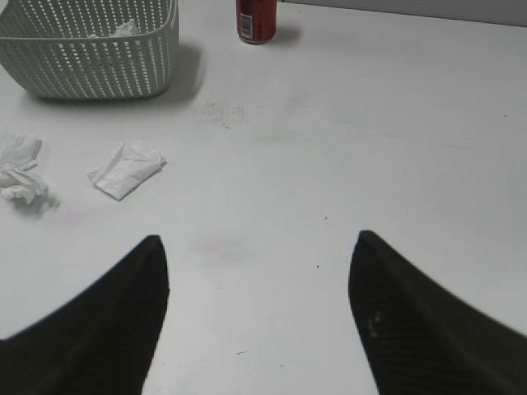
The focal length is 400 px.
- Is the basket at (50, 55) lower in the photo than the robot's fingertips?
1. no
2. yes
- 1. no
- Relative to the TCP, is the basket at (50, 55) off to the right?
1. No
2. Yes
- 1. No
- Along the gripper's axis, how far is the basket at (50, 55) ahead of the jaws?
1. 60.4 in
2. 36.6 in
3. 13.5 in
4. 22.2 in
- 3. 13.5 in
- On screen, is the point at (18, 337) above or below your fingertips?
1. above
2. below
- 2. below
